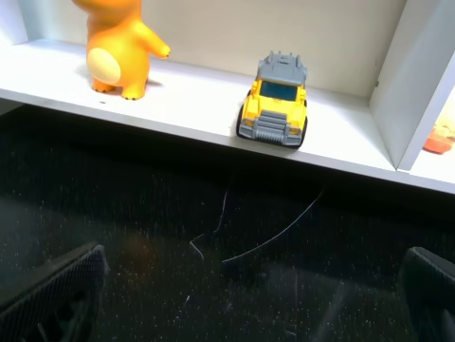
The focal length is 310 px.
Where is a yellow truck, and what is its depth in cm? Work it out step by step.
Pixel: (276, 100)
Edge pixels: (249, 92), (306, 104)
Size in pixels = √((306 − 249)² + (104 − 92)²) = 58 px
Real size ≈ 5.2 cm
Distance from the camera = focal length × real size ÷ size in pixels = 310 × 5.2 ÷ 58 = 27.8 cm
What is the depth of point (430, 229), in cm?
36.5
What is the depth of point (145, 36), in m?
0.314
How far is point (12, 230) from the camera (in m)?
0.292
